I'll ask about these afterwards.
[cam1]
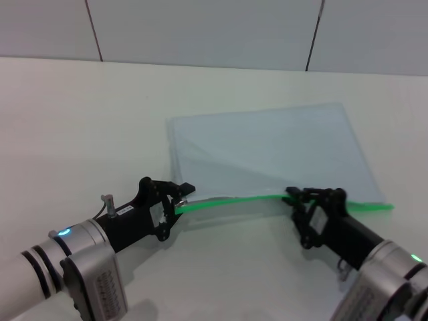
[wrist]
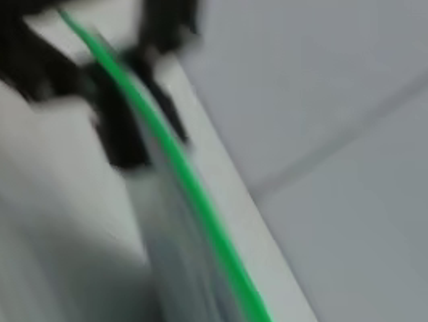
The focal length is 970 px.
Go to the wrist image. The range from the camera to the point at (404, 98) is six hundred twenty millimetres.
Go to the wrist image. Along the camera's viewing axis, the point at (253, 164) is six hundred sixty-one millimetres out.
